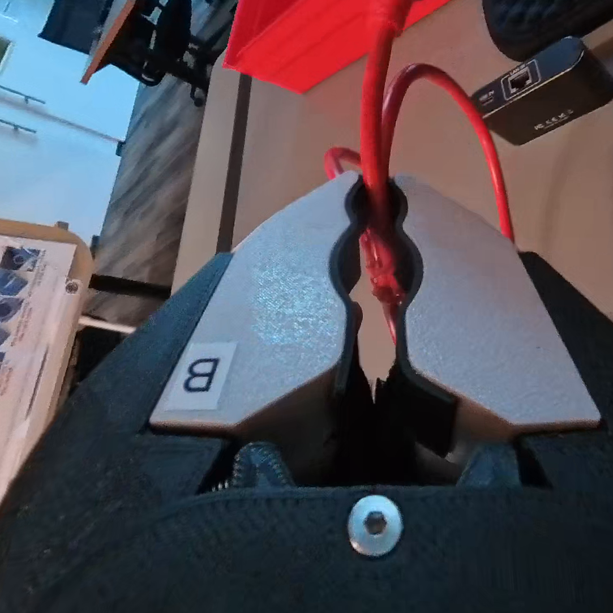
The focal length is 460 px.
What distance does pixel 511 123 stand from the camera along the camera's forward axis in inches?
10.23

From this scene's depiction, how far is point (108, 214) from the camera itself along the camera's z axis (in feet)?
15.77

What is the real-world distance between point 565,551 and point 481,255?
0.05 m

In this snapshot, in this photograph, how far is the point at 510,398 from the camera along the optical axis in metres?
0.07

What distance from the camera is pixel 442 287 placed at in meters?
0.08

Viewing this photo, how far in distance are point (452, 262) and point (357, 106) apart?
0.42m

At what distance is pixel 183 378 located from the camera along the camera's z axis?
0.08 meters

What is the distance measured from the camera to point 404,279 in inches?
4.13

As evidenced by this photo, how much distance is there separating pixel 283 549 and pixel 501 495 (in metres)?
0.02

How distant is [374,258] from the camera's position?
13.2 centimetres

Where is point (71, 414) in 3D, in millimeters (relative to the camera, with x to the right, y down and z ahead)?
(-32, 14, 76)

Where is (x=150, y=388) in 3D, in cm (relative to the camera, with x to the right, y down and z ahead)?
(-2.2, 1.1, 7.7)

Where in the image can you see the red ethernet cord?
[374,115]

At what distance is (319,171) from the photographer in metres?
0.50
